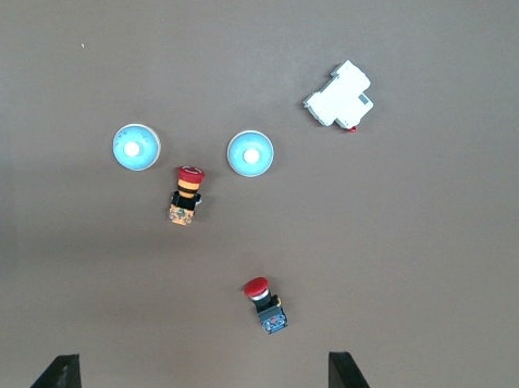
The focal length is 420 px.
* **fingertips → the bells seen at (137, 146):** 42.6 centimeters.
